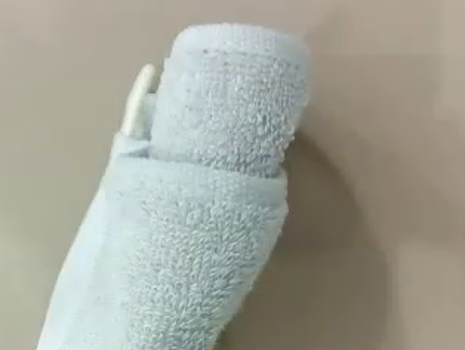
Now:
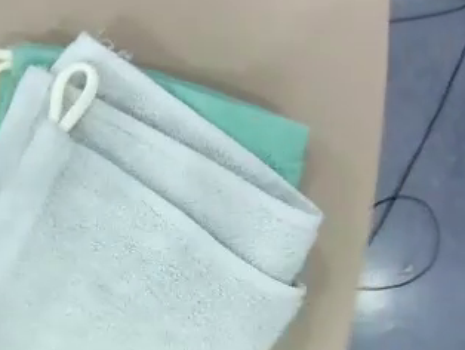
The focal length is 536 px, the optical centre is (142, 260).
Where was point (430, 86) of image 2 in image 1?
out of view
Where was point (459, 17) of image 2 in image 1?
out of view
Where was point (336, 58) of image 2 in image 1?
out of view
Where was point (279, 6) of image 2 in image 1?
out of view
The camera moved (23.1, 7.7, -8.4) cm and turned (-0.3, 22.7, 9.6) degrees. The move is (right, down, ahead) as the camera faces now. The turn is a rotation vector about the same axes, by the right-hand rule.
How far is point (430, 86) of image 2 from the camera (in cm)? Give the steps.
In image 1: out of view, so can't triangulate
Estimated depth ≈ 106.7 cm
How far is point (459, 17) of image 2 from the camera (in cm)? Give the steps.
In image 1: out of view, so can't triangulate
Estimated depth ≈ 101.6 cm
